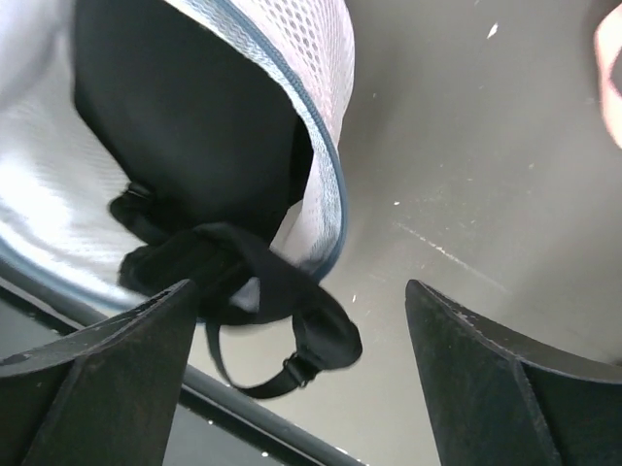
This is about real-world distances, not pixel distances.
**Question:** What's the spatial distance between the spot at (570, 329) and the spot at (53, 251)?
**Answer:** Around 30.3 cm.

**Question:** What's the spatial distance between the spot at (406, 434) and the spot at (477, 234)?
**Answer:** Around 16.7 cm.

**Question:** What's the spatial distance between the spot at (266, 289) and the spot at (181, 308)?
**Answer:** Around 2.9 cm.

**Question:** Distance from camera to the spot at (181, 308): does it exceed 10 cm? (yes/no)
**Answer:** yes

**Question:** Tell me the distance from the camera to the spot at (266, 289).
**Answer:** Roughly 13.5 cm from the viewpoint.

**Question:** depth from camera for the spot at (41, 439)
**Answer:** Depth: 6.2 cm.

**Question:** Can you tell how far the spot at (477, 234) is from the camera?
**Answer:** Estimated at 23.8 cm.

**Question:** the spot at (406, 434) or the spot at (570, 329) nearer to camera
**Answer:** The spot at (570, 329), it seems.

